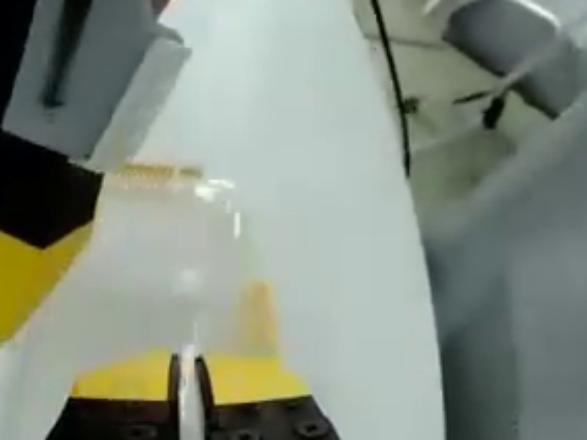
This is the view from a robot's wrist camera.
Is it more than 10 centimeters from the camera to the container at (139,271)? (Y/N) Y
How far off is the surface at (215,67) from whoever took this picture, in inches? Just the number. 13.3
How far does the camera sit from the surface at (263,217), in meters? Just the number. 0.264
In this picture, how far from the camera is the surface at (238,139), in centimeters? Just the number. 29.6
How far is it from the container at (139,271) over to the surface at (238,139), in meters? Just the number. 0.118
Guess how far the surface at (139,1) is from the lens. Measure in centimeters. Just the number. 6.4
